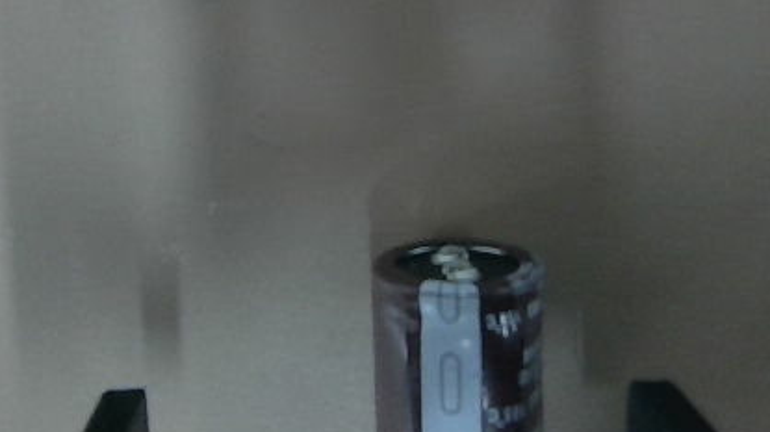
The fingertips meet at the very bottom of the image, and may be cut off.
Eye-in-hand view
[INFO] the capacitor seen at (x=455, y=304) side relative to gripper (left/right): right
